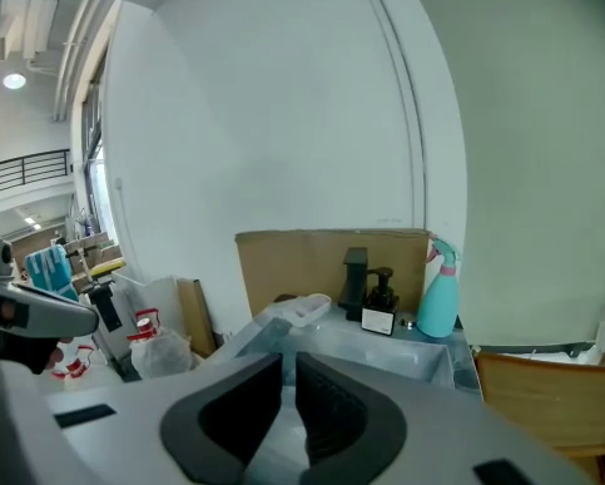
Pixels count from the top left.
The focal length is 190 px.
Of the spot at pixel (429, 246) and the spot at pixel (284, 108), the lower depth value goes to the spot at pixel (429, 246).
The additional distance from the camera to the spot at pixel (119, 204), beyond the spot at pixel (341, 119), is 75.9 centimeters.
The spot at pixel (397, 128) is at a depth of 40.3 centimeters.
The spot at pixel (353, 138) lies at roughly 45.1 centimeters from the camera.
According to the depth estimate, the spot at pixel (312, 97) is 46.4 centimeters from the camera.
